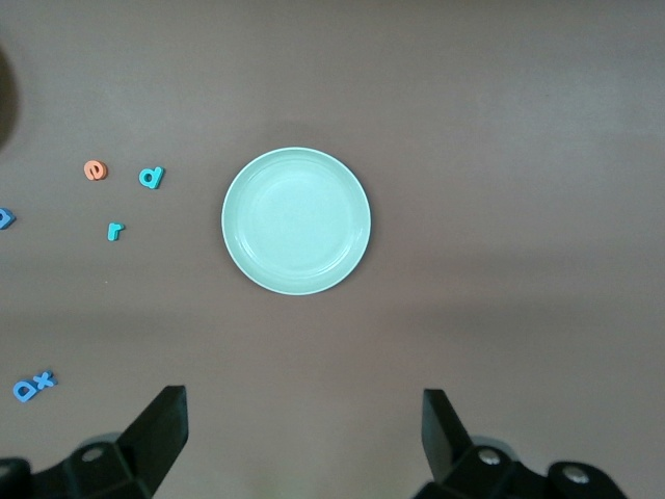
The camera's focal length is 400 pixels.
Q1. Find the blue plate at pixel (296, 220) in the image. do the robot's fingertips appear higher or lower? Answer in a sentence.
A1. The robot's fingertips are lower in the image.

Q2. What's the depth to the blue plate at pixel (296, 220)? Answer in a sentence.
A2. The z-distance from the camera to the blue plate at pixel (296, 220) is 55.9 cm.

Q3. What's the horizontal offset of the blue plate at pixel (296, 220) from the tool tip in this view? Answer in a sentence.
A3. Compared with the fingertips, the blue plate at pixel (296, 220) sits off to the side by 3.9 cm left.

